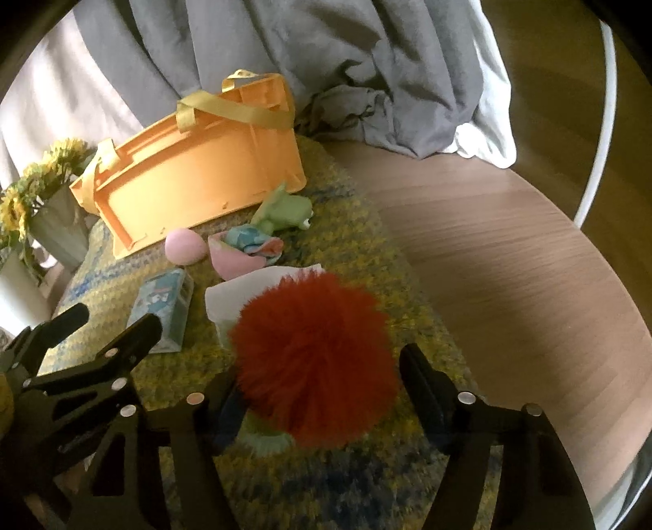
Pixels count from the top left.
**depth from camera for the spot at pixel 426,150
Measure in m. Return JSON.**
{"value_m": 0.312}

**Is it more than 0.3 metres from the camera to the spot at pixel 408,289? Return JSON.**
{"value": false}

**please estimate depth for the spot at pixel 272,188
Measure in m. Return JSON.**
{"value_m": 0.260}

